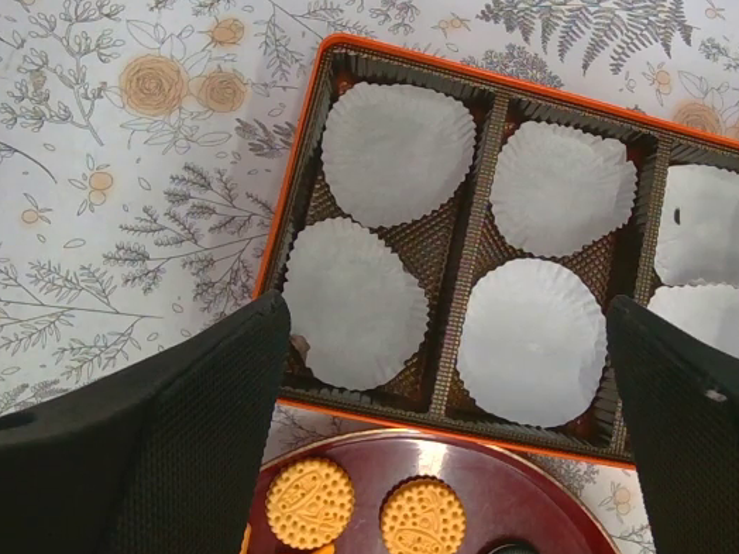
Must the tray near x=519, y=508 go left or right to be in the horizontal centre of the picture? left
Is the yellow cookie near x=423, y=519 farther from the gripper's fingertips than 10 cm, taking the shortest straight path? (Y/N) Y
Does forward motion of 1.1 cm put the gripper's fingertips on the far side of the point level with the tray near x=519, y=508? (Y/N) N
